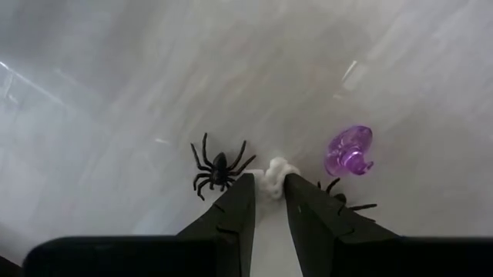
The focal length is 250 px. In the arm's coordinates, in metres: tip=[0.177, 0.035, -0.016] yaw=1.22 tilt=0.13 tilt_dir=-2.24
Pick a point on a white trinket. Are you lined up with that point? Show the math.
White trinket: at (275, 171)
Where the gripper would land: (271, 184)
Error right in the image: about 0.001 m
Error up in the image: about 0.008 m
Image right, in the arm's axes = (cos(yaw), sin(yaw)) = (cos(1.22), sin(1.22)) = (0.344, 0.939)
Image up, in the arm's axes = (-sin(yaw), cos(yaw)) = (-0.939, 0.344)
Move = error right * image right + error up * image up = 0.001 * (0.344, 0.939) + 0.008 * (-0.939, 0.344) = (-0.007, 0.004) m
Goal = tip + move = (0.177, 0.035) + (-0.007, 0.004) = (0.170, 0.039) m
Length of the move = sqrt((-0.007)^2 + 0.004^2) = 0.008 m
Lined up (within 0.02 m)? 0.008 < 0.02, so yes
